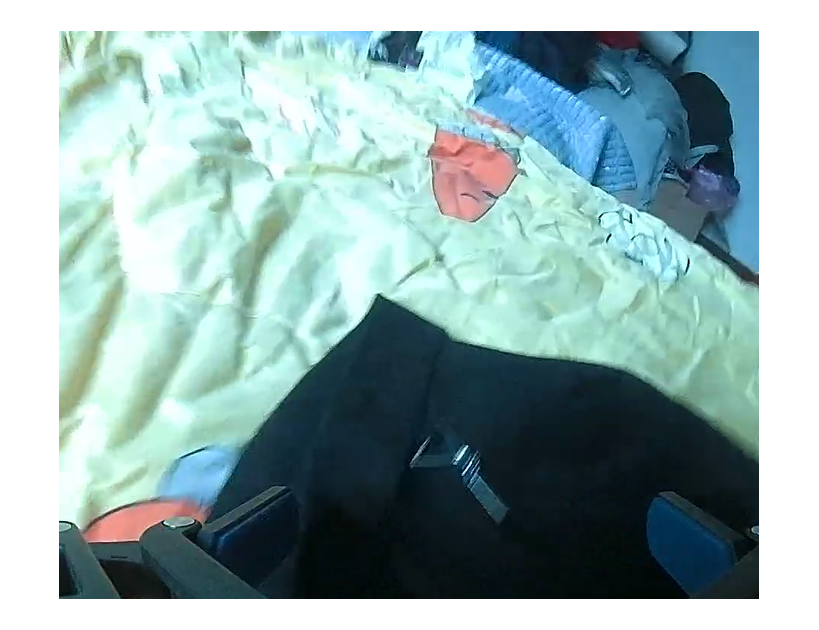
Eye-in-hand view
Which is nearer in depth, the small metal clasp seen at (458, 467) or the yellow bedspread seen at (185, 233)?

small metal clasp

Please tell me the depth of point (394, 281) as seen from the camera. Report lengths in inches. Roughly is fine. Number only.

13

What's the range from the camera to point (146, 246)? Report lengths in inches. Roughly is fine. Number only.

11

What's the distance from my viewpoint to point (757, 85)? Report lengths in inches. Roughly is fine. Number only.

71

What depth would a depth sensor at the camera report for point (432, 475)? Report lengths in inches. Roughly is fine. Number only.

9

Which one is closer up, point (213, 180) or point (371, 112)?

point (213, 180)

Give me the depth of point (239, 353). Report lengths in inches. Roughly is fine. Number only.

10

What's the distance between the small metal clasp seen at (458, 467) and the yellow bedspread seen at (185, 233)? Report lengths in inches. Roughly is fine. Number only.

7

